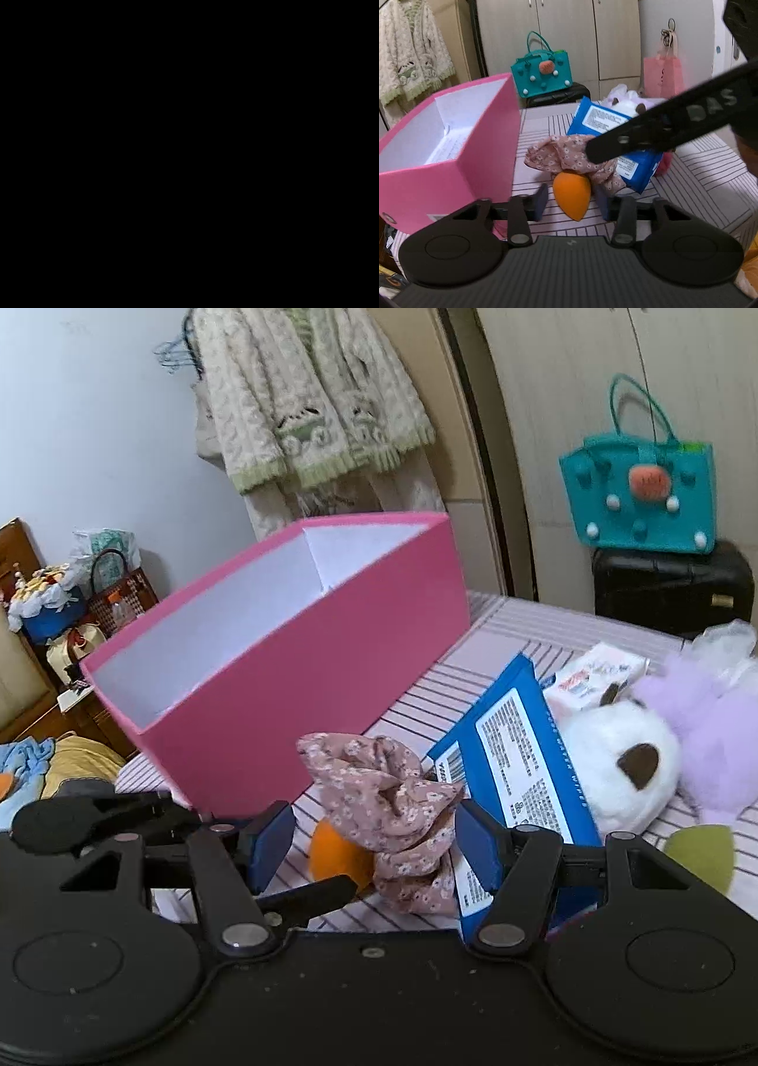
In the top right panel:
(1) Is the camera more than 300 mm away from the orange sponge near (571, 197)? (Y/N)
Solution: N.
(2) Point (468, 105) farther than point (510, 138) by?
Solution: 83 mm.
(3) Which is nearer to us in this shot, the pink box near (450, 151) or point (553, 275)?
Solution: Point (553, 275).
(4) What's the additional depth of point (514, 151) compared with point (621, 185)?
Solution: 76 mm.
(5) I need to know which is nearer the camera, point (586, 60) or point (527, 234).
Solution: Point (527, 234).
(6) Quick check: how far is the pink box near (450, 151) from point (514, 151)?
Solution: 155 mm.
